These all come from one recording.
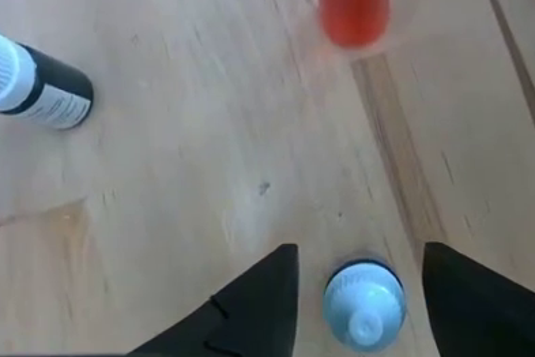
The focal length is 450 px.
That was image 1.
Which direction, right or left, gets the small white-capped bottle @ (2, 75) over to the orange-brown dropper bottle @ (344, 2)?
right

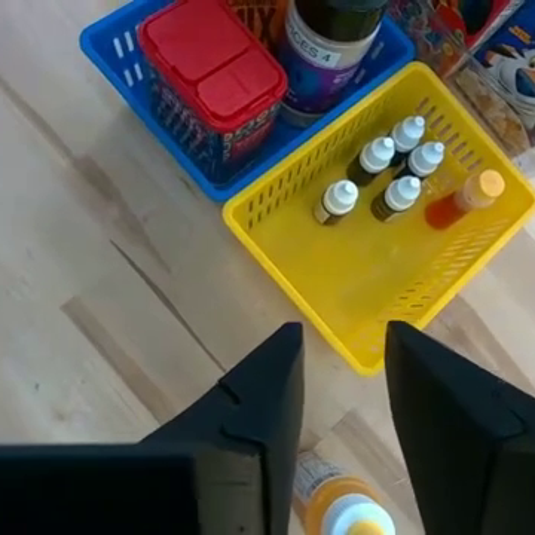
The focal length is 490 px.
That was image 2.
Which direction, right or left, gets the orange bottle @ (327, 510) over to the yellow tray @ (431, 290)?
right

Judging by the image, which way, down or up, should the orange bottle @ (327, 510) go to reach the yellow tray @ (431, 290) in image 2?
up

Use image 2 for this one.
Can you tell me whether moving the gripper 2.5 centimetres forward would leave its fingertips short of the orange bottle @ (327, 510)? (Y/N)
Y

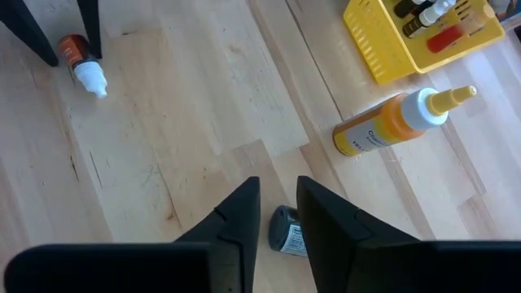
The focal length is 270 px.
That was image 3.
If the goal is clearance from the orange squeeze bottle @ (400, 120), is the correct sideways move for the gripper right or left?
left

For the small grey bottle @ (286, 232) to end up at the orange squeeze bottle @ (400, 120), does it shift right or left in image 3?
right

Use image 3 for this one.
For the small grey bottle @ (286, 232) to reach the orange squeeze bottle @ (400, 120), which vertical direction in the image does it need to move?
up

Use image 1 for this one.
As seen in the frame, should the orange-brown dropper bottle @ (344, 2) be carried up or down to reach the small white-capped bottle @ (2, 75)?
down

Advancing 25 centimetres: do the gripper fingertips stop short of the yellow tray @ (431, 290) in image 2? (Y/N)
N

